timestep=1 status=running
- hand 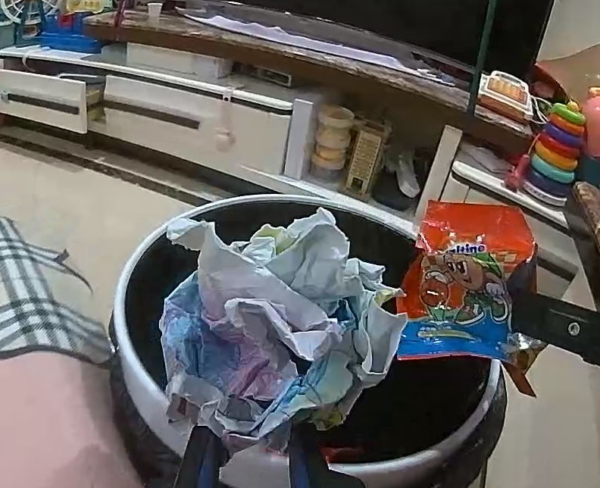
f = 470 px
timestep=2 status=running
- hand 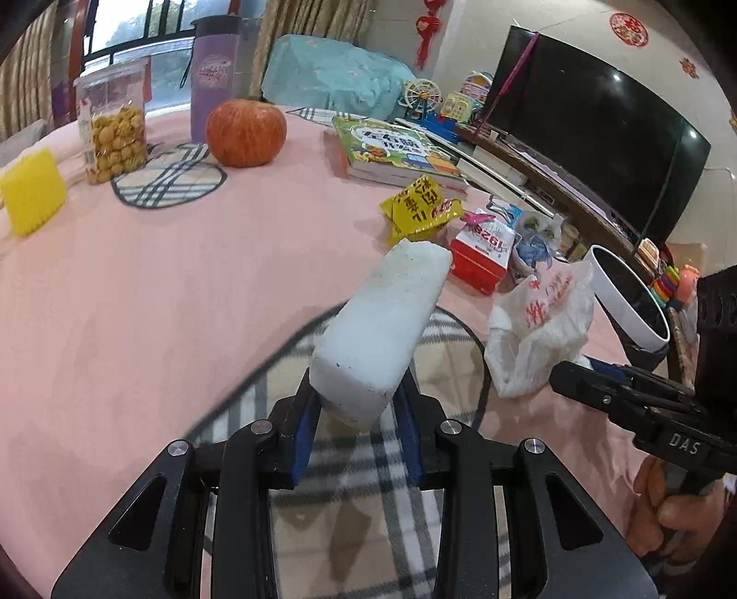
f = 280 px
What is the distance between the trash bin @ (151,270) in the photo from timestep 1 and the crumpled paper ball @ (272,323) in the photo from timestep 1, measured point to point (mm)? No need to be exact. 169
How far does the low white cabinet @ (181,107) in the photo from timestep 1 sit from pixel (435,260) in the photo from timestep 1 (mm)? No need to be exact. 1169
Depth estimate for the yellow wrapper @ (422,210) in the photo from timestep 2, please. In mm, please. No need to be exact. 203
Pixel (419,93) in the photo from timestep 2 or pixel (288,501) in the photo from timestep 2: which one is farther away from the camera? pixel (419,93) in the photo from timestep 2
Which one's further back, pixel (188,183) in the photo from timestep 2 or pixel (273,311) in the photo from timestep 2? pixel (188,183) in the photo from timestep 2
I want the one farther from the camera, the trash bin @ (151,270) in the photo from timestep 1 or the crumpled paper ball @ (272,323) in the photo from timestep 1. trash bin
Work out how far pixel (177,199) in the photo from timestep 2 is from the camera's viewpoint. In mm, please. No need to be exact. 204
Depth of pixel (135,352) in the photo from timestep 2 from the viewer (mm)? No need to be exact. 115
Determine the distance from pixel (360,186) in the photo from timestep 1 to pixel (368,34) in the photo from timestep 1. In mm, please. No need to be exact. 417
